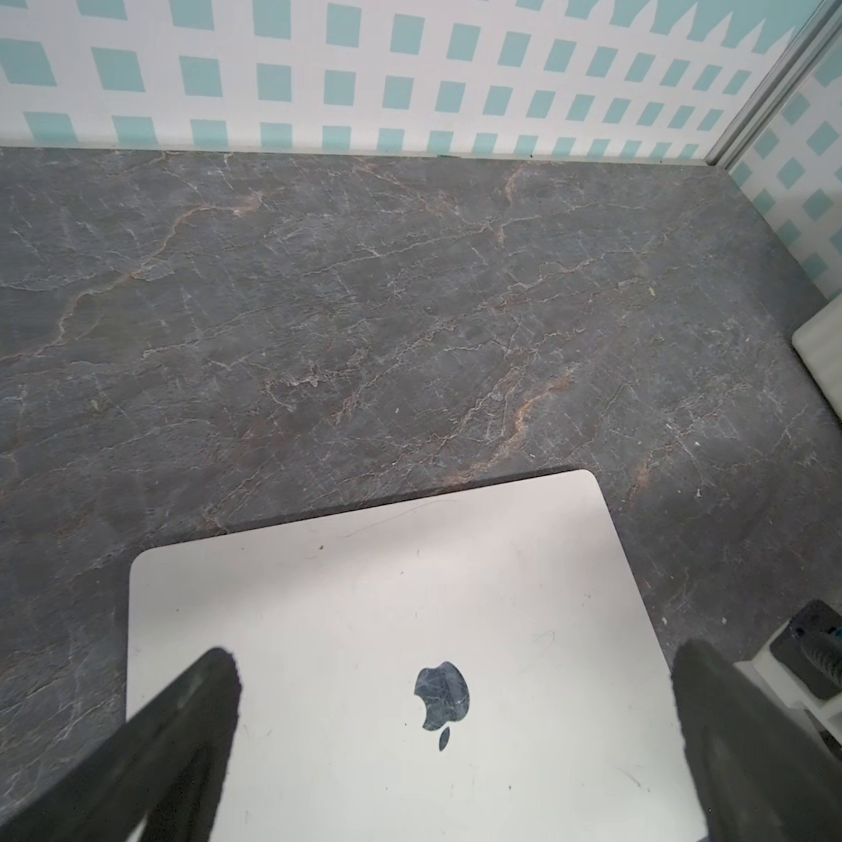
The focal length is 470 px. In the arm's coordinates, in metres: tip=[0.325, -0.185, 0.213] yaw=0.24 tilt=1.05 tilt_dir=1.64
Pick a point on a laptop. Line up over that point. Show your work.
Laptop: at (435, 633)
Where the gripper would land: (353, 707)
Gap right in the image ≈ 0.044 m
Gap up in the image ≈ 0.037 m
Image right, in the arm's axes = (cos(yaw), sin(yaw)) = (cos(0.24), sin(0.24)) = (0.971, 0.238)
Image up, in the arm's axes = (-sin(yaw), cos(yaw)) = (-0.238, 0.971)
Move = gap right × image right + gap up × image up = 0.044 × (0.971, 0.238) + 0.037 × (-0.238, 0.971) = (0.034, 0.046) m
Goal = tip + move = (0.325, -0.185) + (0.034, 0.046) = (0.359, -0.139) m
Distance to move = √(0.034² + 0.046²) = 0.057 m
Lined up already (within 0.02 m)? 0.057 ≥ 0.02, so no
